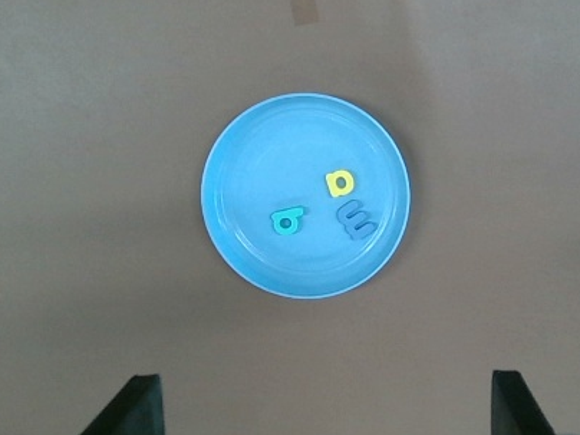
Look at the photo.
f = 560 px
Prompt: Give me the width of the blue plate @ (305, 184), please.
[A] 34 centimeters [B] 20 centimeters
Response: B

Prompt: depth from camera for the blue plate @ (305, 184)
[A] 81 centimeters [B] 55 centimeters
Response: B

